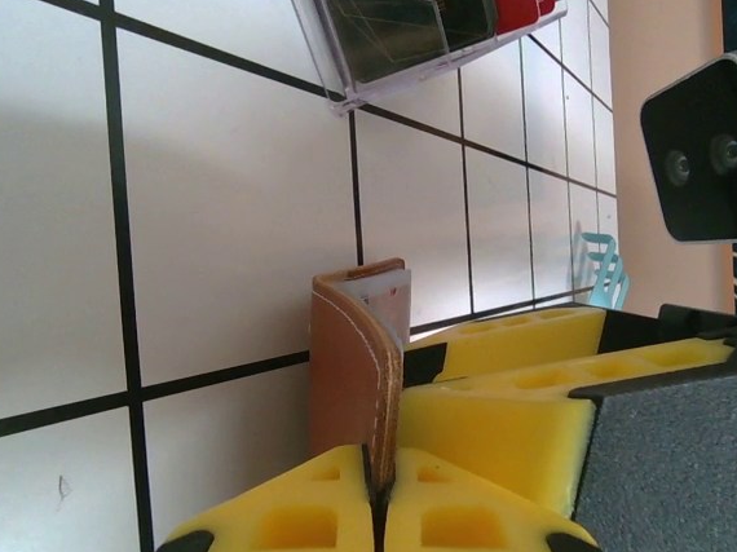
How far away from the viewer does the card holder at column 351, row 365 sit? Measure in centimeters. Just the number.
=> 11.6
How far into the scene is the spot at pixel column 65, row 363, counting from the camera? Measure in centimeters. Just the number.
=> 12.2
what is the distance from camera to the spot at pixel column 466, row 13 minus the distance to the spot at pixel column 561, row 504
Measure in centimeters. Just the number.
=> 10.5
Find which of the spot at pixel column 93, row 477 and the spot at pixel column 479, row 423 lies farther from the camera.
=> spot at pixel column 93, row 477
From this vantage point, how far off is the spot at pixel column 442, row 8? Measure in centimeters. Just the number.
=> 18.4
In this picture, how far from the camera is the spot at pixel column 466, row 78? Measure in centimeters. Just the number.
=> 29.9
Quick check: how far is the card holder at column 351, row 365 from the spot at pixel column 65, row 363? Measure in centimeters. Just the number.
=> 7.0
